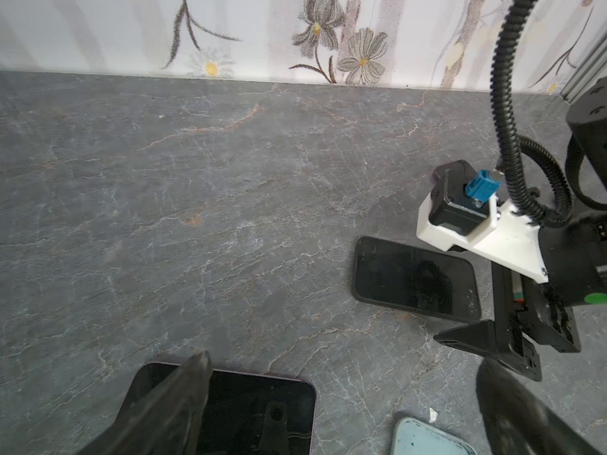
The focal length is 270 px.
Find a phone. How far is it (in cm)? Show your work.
Pixel: (415, 278)
Endpoints: (351, 266), (478, 293)
Apparent span = sqrt((478 - 351)^2 + (293 - 266)^2) = 130 px
Physical span ≈ 15.2 cm
Depth = focal length * physical span / apparent span = 270 * 15.2 / 130 = 31.6 cm
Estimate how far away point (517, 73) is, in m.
0.659
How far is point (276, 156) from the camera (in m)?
0.383
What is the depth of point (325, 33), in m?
0.486
